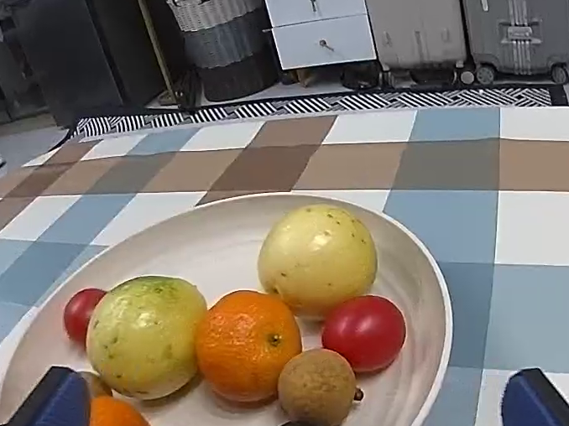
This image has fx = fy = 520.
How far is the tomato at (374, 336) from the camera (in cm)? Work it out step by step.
Physical span ≈ 3.2 cm
Edge pixels: (335, 307), (397, 354)
Span in the image = sqrt((397 - 335)^2 + (354 - 307)^2) = 78 px
Distance = focal length * physical span / span in the image = 520 * 3.2 / 78 = 21.3 cm
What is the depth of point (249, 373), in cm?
19.4
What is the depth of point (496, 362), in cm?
20.4
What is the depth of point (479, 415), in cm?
18.4
